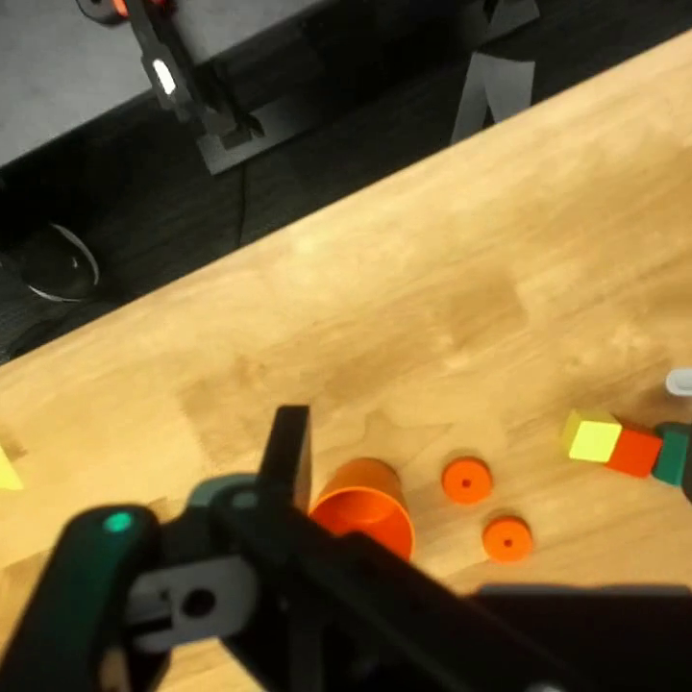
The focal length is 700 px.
Operator: In image terms, which way, left or right, should the gripper shift to go from the yellow block near (591, 431) over to the orange cup?
Robot: Left.
Operator: If this photo were rotated 180 degrees, which side would the green block near (673, 431) be on, right or left?
Robot: Left.
Operator: To guard the yellow block near (591, 431) against a sideways collision with the orange cup, on which side of the yellow block near (591, 431) should a bumper go, right or left?
Robot: Left.
